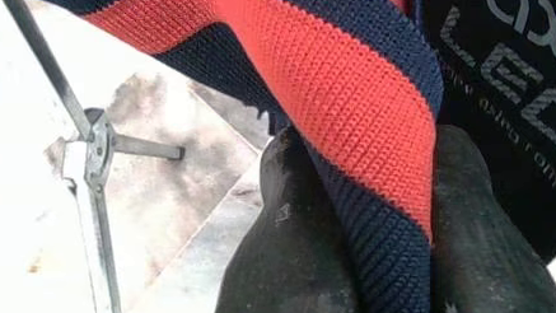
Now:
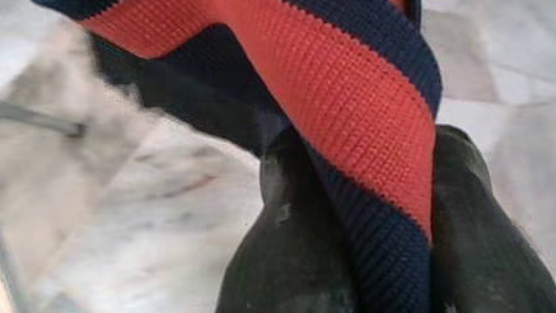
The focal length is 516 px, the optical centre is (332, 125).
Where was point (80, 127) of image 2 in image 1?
[181, 151]
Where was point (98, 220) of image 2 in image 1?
[193, 256]
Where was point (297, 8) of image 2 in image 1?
moved
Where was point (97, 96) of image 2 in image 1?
[197, 119]
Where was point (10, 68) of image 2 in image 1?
[113, 79]
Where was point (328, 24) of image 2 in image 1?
moved
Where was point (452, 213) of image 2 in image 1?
on the gripper
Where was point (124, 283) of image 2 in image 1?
out of view
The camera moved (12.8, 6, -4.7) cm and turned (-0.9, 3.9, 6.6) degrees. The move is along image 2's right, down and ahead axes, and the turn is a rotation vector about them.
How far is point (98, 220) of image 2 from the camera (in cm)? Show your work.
In image 1: (193, 256)
Lens distortion: small
Without the rotation = (193, 256) rotated by (0.9, -3.9, -6.6) degrees = (171, 267)
Disparity in x = 171 − 98 = 73 px
Pixels from centre = 171 − 332 = -161 px
Depth = (focal length × move right − pixels from centre × move ahead) ÷ disparity = (516 × 12.8 − (-161) × (-4.7)) ÷ 73 = (6604.8 − 756.7) ÷ 73 = 5848.1 ÷ 73 = 80.1 cm
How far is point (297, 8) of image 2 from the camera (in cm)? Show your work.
In image 1: it moved, so can't triangulate
Depth by eye ≈ 5.6 cm
